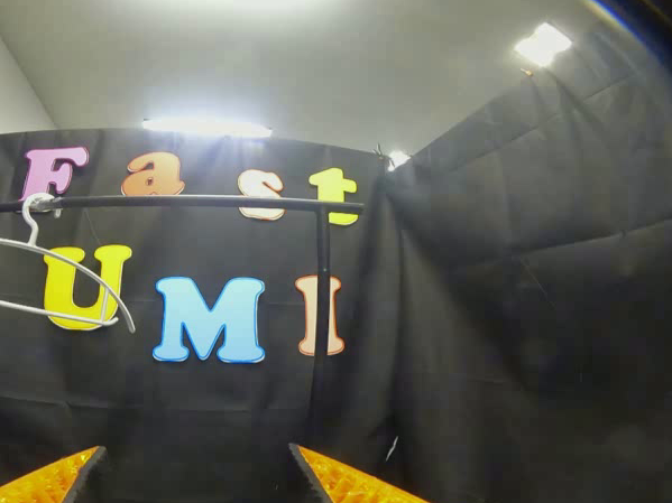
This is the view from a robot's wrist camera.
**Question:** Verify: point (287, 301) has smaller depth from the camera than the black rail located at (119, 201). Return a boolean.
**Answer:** False

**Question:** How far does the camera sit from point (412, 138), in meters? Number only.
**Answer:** 3.318

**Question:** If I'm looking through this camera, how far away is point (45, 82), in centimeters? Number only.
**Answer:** 191.0

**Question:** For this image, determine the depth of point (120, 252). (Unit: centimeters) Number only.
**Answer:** 97.1

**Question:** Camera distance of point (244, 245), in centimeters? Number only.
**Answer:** 114.3

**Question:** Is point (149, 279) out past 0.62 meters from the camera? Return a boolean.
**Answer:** True

